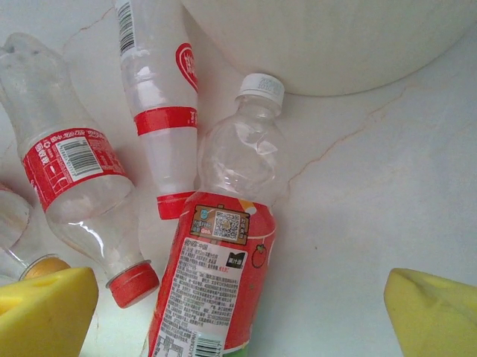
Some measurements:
Using top-left origin pixel coordinates, which of the crushed red-labelled bottle located at [83, 187] or the white-labelled bottle located at [158, 70] has the maximum vertical coordinate?
=> The crushed red-labelled bottle
In the camera view, is neither 'the gripper is left of the white-labelled bottle located at [158, 70]' nor 'the white-labelled bottle located at [158, 70] is right of the gripper' false?
=> No
A crop window starts centred on the image; to bring it closer to the white-labelled bottle located at [158, 70], should it slide left or right?
=> Left
